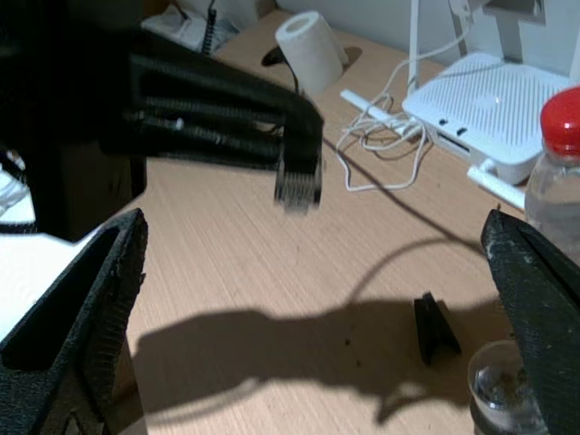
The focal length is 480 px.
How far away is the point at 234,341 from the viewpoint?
1.634 feet

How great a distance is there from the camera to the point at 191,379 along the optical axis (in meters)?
0.490

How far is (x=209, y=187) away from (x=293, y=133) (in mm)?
601

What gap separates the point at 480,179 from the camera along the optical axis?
1.581ft

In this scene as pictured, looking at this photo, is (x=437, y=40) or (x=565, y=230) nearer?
(x=565, y=230)

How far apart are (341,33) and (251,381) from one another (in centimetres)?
66.8

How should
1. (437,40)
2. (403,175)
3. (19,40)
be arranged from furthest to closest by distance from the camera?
(437,40)
(403,175)
(19,40)

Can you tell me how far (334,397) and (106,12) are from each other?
1.129 ft

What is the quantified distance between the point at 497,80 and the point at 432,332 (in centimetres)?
30.5

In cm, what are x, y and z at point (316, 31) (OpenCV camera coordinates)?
(4.1, -28.8, 76.4)

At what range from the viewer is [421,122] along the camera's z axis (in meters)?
0.573

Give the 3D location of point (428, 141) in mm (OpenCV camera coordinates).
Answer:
(159, -87, 567)

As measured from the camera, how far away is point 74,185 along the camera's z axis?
162 millimetres

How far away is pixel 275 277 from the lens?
0.534m

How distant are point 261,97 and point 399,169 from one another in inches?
17.18

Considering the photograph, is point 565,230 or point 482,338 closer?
point 565,230

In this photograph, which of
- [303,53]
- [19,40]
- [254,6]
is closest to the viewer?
[19,40]

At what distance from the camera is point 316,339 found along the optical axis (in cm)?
45.4

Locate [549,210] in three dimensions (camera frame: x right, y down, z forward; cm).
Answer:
(14.3, -0.4, 27.0)

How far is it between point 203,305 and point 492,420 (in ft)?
1.114

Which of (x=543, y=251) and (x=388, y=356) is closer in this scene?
(x=543, y=251)

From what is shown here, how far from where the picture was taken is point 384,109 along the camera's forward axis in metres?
0.662

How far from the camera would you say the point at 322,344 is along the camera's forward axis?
0.447 meters
